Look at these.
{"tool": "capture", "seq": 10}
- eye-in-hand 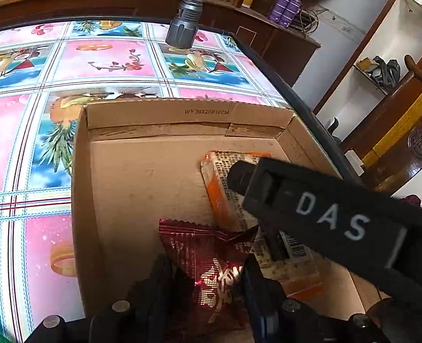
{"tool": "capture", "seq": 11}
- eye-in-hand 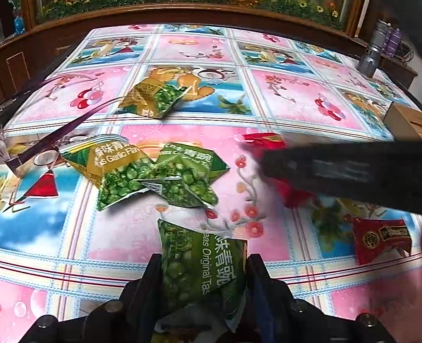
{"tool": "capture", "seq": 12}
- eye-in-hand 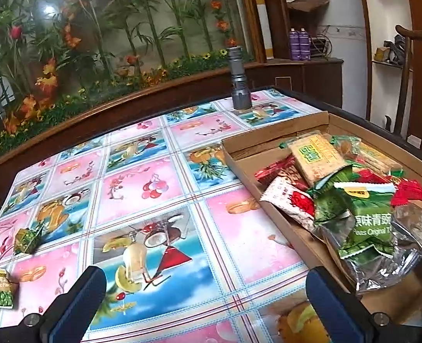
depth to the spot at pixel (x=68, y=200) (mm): 358
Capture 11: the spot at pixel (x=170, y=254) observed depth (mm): 101
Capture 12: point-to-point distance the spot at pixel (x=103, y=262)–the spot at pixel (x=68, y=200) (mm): 192
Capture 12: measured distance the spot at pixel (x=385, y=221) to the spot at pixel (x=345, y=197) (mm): 37
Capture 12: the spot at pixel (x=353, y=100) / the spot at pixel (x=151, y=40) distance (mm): 1413
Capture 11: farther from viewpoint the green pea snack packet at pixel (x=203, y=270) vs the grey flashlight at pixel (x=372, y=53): grey flashlight
